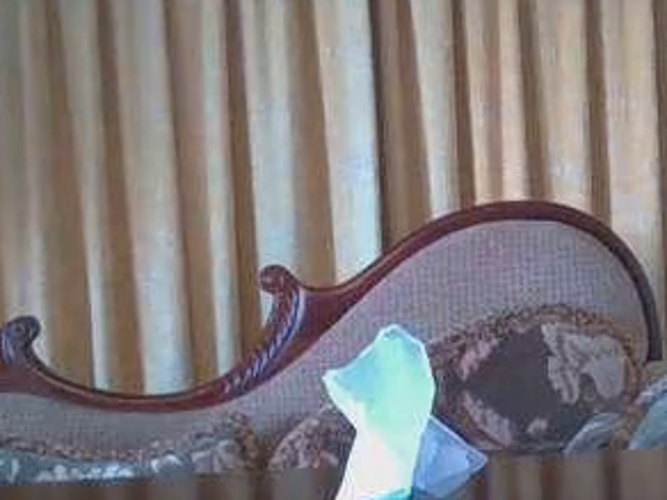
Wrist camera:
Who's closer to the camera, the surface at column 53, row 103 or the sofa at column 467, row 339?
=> the sofa at column 467, row 339
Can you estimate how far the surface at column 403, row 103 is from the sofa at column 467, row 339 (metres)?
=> roughly 1.00 meters
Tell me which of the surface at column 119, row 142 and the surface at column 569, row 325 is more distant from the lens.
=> the surface at column 119, row 142
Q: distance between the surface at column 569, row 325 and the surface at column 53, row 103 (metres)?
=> roughly 1.56 meters
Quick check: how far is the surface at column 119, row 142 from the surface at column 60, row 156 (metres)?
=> roughly 0.17 meters
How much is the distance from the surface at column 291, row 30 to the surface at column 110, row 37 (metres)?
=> roughly 0.49 meters
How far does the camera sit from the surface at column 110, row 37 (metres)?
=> roughly 2.48 meters
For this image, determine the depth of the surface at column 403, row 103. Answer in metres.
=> roughly 2.48 meters
